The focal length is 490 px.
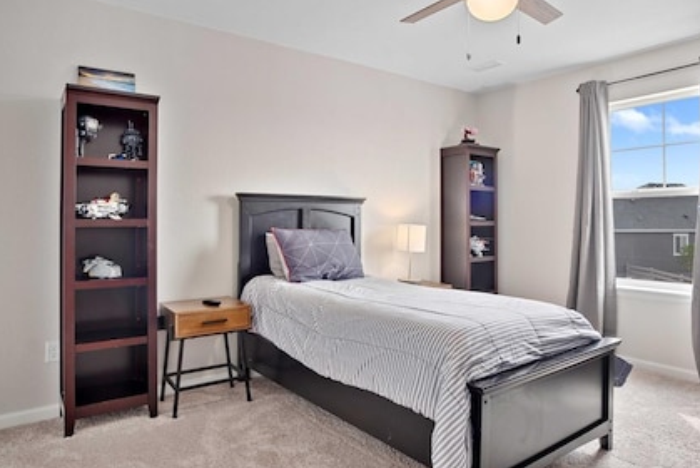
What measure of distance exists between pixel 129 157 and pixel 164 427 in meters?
1.63

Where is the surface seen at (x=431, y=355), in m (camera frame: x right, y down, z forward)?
(0.35, 0.51, 2.07)

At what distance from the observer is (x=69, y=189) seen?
2763 mm

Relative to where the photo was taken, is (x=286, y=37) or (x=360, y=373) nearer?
(x=360, y=373)

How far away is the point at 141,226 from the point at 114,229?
0.33 metres

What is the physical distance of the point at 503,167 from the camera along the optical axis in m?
5.07

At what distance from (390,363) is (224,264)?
1.88 metres

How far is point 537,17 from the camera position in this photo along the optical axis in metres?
2.63

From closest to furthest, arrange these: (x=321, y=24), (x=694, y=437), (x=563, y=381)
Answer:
(x=563, y=381) < (x=694, y=437) < (x=321, y=24)

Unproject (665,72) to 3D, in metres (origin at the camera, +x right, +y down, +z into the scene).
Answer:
(2.53, -1.29, 3.84)

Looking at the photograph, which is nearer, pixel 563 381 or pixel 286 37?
pixel 563 381

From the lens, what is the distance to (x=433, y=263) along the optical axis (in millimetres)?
5020

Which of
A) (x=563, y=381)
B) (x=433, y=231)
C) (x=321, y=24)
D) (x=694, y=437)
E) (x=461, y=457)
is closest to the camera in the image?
(x=461, y=457)

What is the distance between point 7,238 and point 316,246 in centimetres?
189

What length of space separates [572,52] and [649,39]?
21.6 inches

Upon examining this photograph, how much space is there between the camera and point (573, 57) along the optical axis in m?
4.11

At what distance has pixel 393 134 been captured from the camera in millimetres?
4703

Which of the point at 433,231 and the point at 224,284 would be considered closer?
the point at 224,284

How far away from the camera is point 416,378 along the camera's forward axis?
2111mm

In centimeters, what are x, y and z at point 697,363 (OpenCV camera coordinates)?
(256, 95, 358)

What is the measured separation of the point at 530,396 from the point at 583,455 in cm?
72

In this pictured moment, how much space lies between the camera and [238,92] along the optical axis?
12.3 ft

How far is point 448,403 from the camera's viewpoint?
6.38 ft
